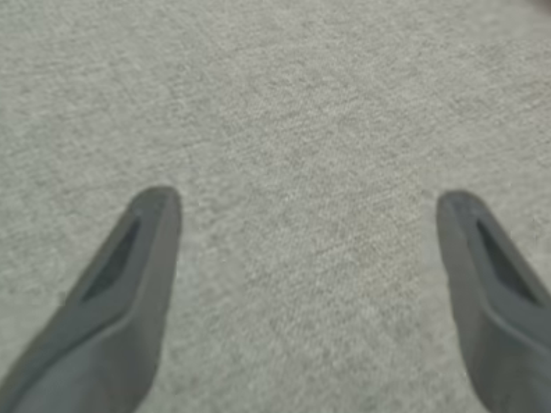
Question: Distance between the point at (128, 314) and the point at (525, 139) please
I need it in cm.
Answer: About 13.2 cm.

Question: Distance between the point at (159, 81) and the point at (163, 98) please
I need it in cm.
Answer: About 0.6 cm.

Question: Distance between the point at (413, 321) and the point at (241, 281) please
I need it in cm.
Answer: About 3.5 cm.

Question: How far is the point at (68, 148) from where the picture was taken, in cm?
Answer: Maybe 15.4 cm.

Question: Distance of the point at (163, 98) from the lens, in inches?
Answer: Roughly 6.7 in from the viewpoint.

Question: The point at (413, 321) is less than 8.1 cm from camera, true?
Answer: no

